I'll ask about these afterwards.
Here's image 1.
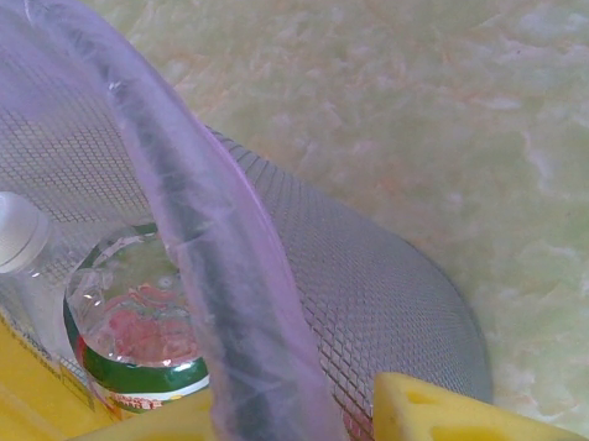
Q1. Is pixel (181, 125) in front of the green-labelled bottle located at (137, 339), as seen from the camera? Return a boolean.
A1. true

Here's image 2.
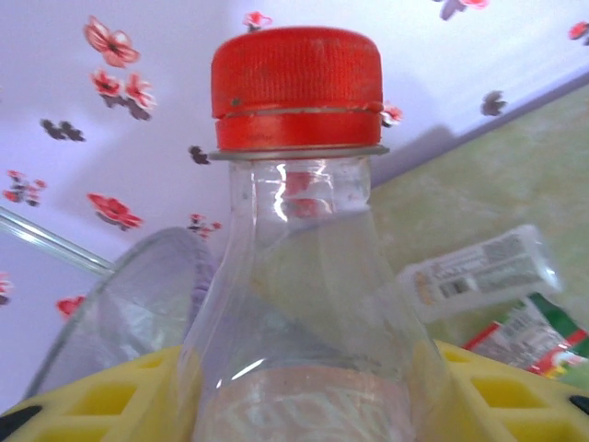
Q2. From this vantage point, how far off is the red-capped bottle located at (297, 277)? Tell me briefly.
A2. 8.0 centimetres, roughly.

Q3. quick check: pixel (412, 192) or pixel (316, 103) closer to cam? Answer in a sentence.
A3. That would be pixel (316, 103).

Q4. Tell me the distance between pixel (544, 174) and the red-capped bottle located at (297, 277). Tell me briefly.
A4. About 45.6 centimetres.

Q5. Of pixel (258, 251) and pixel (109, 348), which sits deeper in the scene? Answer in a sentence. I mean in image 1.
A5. Pixel (109, 348), it's more distant.

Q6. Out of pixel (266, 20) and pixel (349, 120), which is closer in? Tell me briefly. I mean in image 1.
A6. Looks like pixel (349, 120).

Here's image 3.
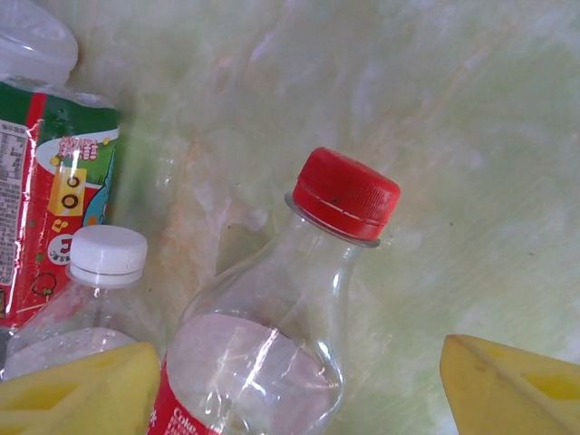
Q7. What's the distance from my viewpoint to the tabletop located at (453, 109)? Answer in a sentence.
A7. The camera is 12.1 centimetres from the tabletop located at (453, 109).

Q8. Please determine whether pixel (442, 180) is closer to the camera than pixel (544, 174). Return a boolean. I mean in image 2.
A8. false

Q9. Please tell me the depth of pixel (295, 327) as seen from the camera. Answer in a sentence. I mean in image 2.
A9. Pixel (295, 327) sits about 7.7 centimetres away.

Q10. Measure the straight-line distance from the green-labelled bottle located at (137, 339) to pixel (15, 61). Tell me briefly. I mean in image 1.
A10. About 8.9 centimetres.

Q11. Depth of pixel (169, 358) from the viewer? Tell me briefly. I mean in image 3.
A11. Estimated at 11.5 centimetres.

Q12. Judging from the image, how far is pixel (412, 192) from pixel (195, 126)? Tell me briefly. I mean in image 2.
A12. Roughly 35.9 centimetres in a straight line.

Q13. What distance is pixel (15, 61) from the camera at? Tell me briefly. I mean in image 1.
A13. Roughly 14.2 centimetres.

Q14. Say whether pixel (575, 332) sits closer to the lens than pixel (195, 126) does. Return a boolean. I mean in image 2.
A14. true

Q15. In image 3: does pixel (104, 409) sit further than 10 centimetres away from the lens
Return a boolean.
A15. false

